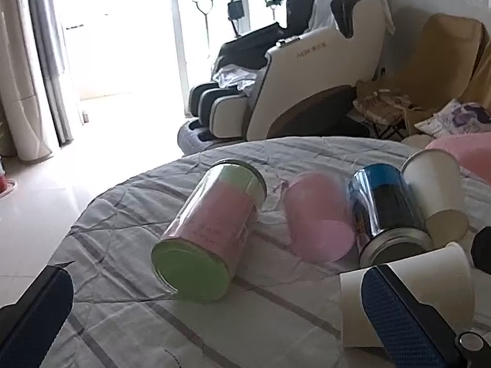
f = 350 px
**Question:** Would 'it's to the right of the pink cup' be a correct hint for locating the pink-and-green can at (208, 234) in this photo?
(1) yes
(2) no
**Answer:** 2

**Question:** Which way, left or right, would the pink cup travel in the picture if someone kicked it straight at the pink-and-green can at (208, 234)?
(1) left
(2) right
**Answer:** 1

